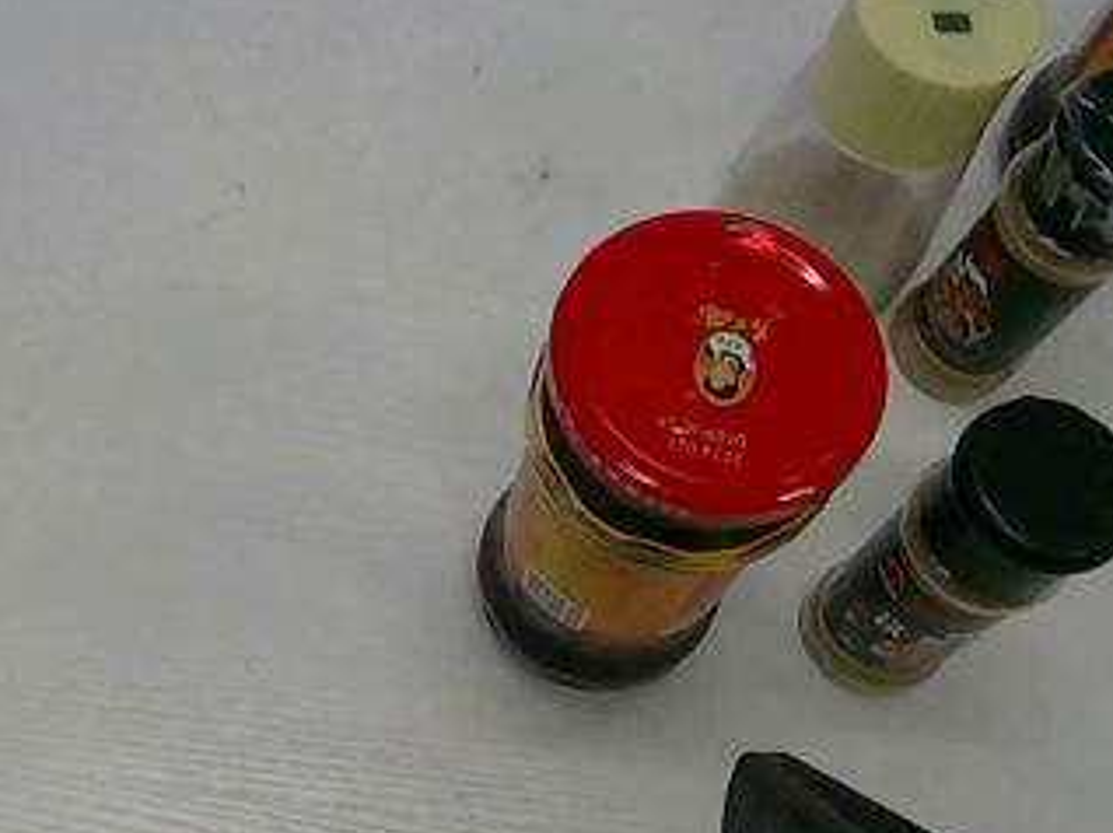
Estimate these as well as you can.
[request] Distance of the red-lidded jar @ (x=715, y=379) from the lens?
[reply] 25.3 cm.
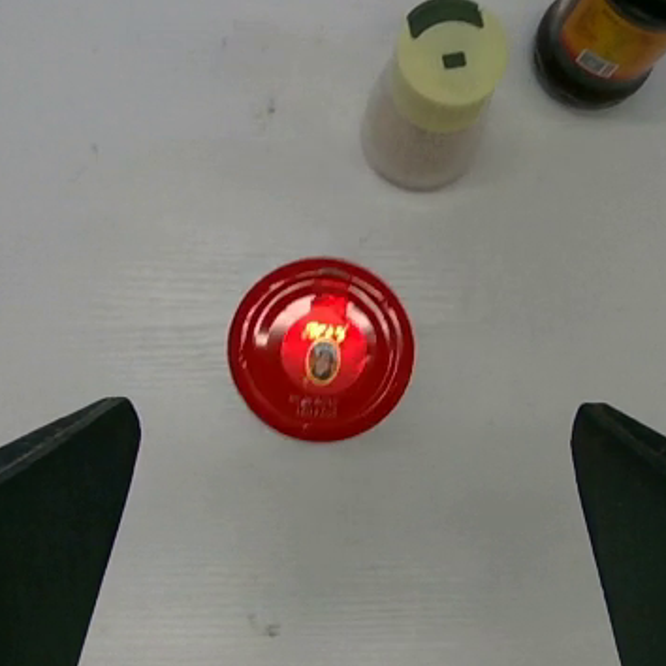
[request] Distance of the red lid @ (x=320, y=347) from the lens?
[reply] 25.9 cm.
